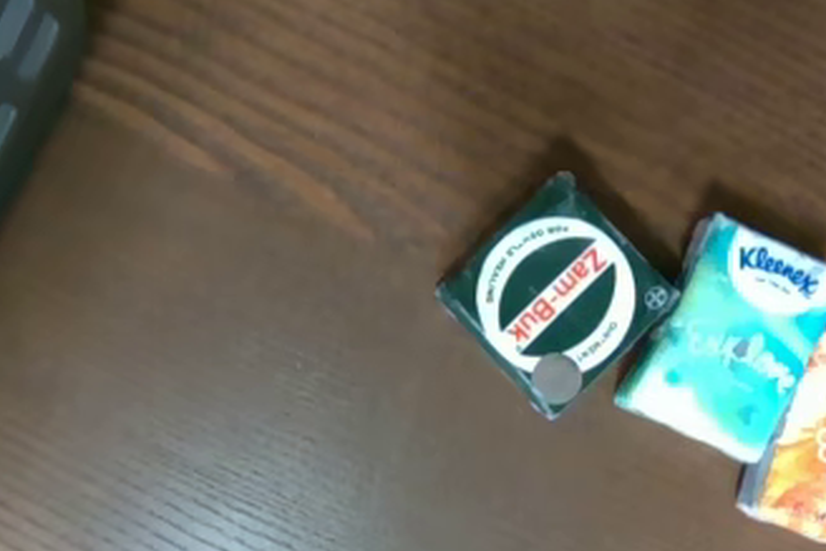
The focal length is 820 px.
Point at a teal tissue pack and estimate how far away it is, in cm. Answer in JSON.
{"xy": [711, 383], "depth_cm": 28.1}
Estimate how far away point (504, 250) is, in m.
0.284
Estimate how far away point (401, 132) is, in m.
0.307
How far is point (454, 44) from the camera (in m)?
0.305
